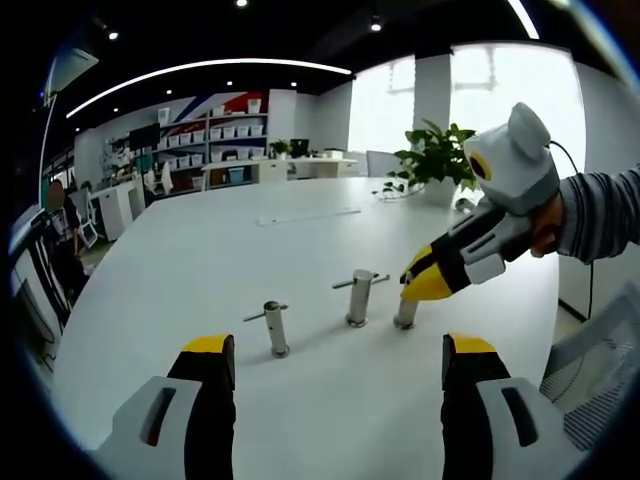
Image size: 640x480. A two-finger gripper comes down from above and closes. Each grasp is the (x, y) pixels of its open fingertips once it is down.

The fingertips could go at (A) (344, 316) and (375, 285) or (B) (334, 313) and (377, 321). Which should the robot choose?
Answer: A

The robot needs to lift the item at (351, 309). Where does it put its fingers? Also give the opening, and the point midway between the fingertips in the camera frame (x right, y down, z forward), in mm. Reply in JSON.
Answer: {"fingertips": [[340, 295], [378, 301]], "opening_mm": 41, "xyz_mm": [27, 56, 216]}

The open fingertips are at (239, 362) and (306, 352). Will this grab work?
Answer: No

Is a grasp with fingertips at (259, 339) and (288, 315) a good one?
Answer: Yes

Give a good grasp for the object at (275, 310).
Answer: [[244, 327], [315, 331]]

